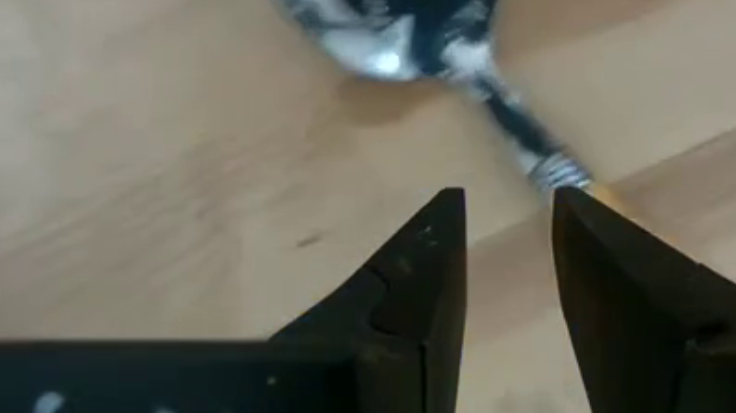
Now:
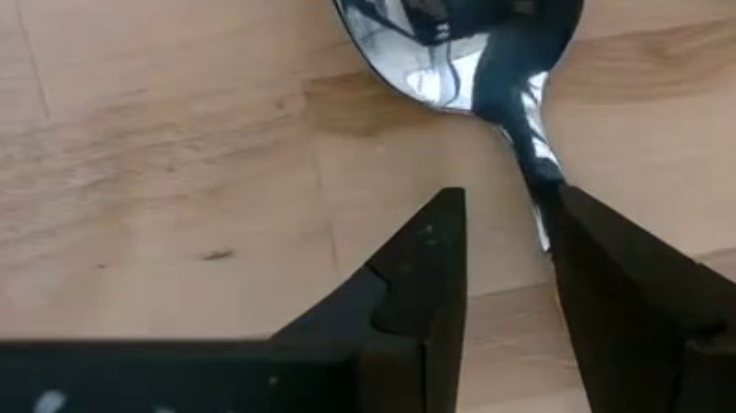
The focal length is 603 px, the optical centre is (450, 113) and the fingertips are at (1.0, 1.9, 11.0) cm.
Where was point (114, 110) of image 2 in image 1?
[202, 147]
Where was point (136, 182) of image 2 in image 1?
[233, 199]
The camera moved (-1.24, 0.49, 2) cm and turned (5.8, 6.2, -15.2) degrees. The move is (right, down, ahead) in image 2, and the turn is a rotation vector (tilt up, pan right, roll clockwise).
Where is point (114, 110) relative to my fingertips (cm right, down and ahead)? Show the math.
Same point in image 1: (202, 147)
Lens distortion: small
Without the rotation = (202, 147) rotated by (-5.8, -6.2, 15.2) degrees = (112, 132)
Disparity in y = 132 - 110 = 22 px
Pixels from centre = 132 - 113 = 19 px
Depth = (focal length · move down - pixels from centre · move ahead) / disparity = (603 · 0.49 - 19 · 2) / 22 = (295.47 - 38) / 22 = 257.47 / 22 = 11.7 cm
Right of the camera = (x - centre x) · depth / focal length = (114 - 450) · 11.7 / 603 = -6.5 cm
Down from the camera = (y - centre y) · depth / focal length = (110 - 113) · 11.7 / 603 = -0.1 cm
From the fingertips = (right, down, depth) - fingertips = (-6.5, -0.1, 11.7) - (1.0, 1.9, 11.0) = (-7.5, -2.0, 0.7) cm
Would the fingertips close on that exact spot? no
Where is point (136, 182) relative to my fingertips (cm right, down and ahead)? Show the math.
Same point in image 1: (233, 199)
Lens distortion: small, but the shift is too small to rely on once the turn is undone
Depth by eye ≈ 11.3 cm
Right of the camera = (x - centre x) · depth / focal length = (136 - 450) · 11.3 / 603 = -5.9 cm
Down from the camera = (y - centre y) · depth / focal length = (182 - 113) · 11.3 / 603 = 1.3 cm
From the fingertips = (right, down, depth) - fingertips = (-5.9, 1.3, 11.3) - (1.0, 1.9, 11.0) = (-6.9, -0.6, 0.3) cm
Would the fingertips close on that exact spot? no
